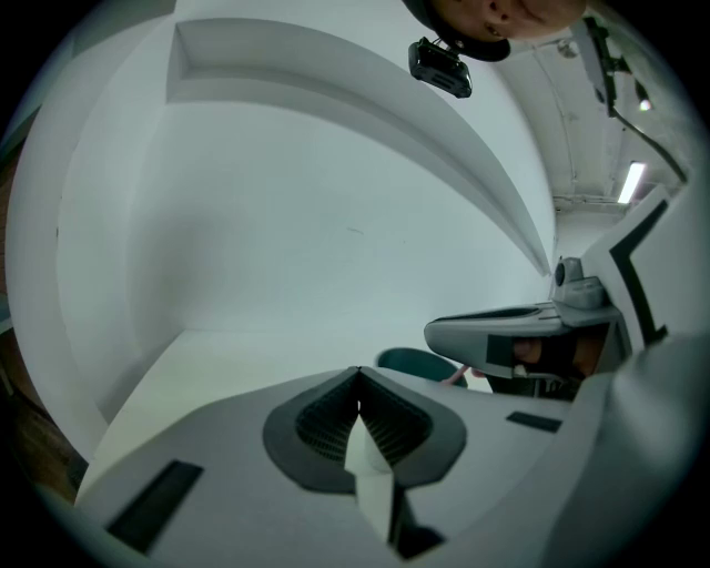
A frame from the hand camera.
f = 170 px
> What's the camera's distance to pixel (205, 348) (centimeters)?
25.9 centimetres.
> From this vantage point, how far off is pixel (255, 239) (centimeters)?
33.7 centimetres.
> Find the distance between pixel (332, 130) and the camera. Use centimeters.
34.6 centimetres.
> Nearer to camera: pixel (486, 193), or pixel (409, 202)?
Pixel (409, 202).
> What's the z-distance of pixel (381, 305) from the camera (centimeters)?
52.9 centimetres.
> distance from camera to pixel (287, 175) (centimeters)?
33.4 centimetres.
> What distance separates pixel (287, 175) from pixel (409, 202) (centimeters)?
37.3 centimetres.
